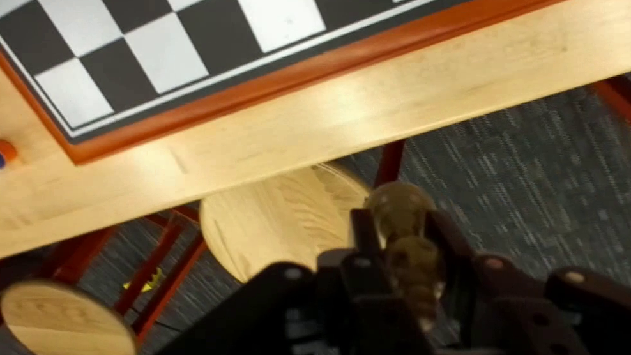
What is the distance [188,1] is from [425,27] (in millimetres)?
137

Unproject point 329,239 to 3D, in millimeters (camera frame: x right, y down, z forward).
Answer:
(24, 107, 800)

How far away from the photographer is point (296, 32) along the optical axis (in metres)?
0.27

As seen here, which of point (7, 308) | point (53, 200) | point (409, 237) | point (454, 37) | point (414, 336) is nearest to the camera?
point (414, 336)

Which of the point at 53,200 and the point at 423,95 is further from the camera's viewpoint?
the point at 53,200

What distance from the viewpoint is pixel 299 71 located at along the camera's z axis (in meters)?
0.29

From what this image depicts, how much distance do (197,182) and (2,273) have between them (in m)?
1.39

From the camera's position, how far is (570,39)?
25.7cm

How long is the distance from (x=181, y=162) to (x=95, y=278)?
1904 millimetres

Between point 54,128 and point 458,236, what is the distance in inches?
12.67

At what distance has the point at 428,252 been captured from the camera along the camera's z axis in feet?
0.46

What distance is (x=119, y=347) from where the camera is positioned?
3.929ft

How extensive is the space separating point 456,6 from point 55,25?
246 millimetres

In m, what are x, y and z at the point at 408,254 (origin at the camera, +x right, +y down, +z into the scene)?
(0.028, 0.023, 0.141)

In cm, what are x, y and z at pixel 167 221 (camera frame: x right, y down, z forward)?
(-52.8, 15.7, 167.4)

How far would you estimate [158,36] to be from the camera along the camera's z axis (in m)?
0.29

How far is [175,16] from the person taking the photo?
28.3 centimetres

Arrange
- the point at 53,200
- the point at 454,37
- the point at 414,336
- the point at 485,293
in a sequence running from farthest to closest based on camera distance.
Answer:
the point at 53,200 → the point at 454,37 → the point at 485,293 → the point at 414,336

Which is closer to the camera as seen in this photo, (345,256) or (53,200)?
(345,256)

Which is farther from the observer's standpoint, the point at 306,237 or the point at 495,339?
the point at 306,237

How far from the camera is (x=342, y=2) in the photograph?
0.843ft

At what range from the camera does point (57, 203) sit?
426 millimetres

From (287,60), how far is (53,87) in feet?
0.56
